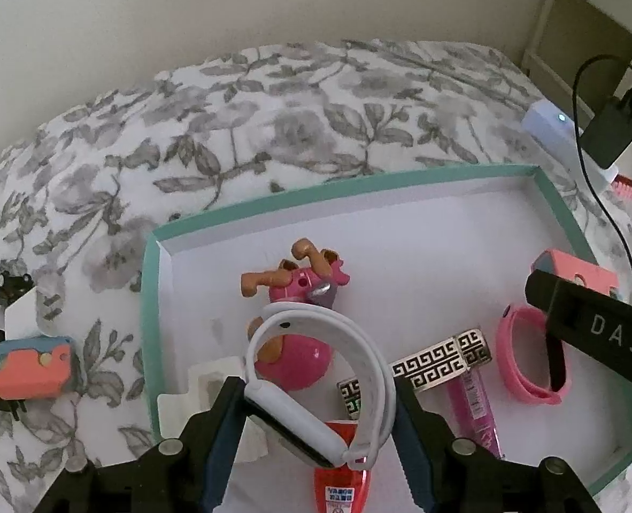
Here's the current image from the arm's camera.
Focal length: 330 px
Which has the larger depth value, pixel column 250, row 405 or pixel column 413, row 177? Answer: pixel column 413, row 177
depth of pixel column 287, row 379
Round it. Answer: 14 cm
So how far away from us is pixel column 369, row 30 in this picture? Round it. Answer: 39 cm
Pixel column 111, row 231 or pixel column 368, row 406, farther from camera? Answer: pixel column 111, row 231
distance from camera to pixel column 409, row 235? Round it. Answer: 21 cm
